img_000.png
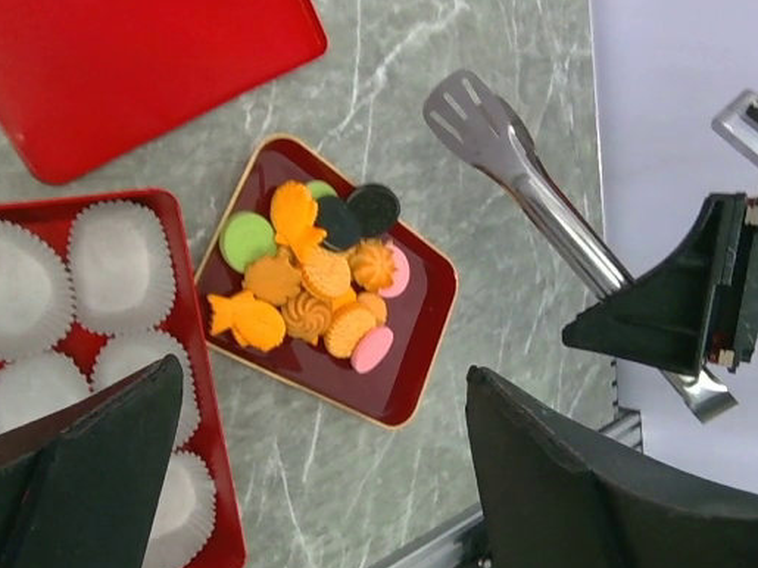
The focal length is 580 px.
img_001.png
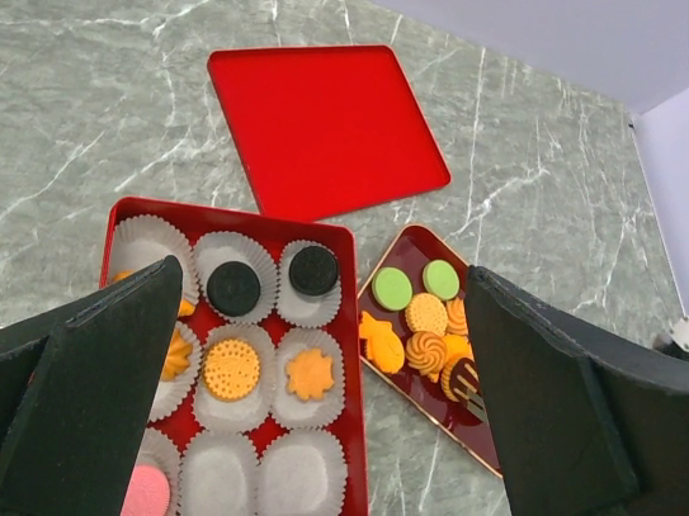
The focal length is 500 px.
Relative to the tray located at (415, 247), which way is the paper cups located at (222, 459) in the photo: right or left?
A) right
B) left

B

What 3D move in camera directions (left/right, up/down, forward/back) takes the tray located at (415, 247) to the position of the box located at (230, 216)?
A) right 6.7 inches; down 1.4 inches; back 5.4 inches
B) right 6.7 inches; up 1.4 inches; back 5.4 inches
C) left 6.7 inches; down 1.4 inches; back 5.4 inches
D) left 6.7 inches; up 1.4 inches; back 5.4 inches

D

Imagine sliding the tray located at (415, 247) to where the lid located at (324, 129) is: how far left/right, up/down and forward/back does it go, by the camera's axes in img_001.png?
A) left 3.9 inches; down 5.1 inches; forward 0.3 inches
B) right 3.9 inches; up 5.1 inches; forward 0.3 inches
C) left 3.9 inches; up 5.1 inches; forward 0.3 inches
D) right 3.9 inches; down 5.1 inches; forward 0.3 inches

C

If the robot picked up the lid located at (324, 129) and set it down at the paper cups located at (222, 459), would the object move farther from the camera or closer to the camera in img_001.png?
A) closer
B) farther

A

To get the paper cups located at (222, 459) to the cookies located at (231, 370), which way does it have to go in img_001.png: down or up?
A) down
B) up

B

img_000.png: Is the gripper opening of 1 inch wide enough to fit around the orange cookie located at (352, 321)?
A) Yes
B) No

B

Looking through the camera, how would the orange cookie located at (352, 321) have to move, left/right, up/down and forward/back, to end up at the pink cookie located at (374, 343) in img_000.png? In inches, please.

right 0.7 inches; down 0.7 inches; forward 0.9 inches

